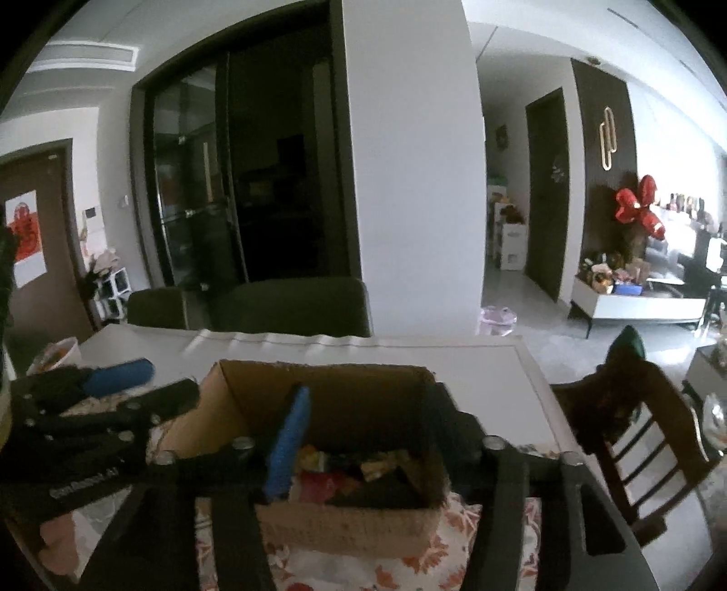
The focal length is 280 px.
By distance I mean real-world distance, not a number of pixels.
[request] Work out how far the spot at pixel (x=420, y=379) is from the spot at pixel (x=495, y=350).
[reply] My estimate is 0.33 m.
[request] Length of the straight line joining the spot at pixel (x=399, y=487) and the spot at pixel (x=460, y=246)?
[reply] roughly 1.16 m
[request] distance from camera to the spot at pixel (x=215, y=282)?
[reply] The camera is 1.63 m from the spot at pixel (x=215, y=282).
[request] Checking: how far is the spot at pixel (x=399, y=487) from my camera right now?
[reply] Estimated at 0.26 m.
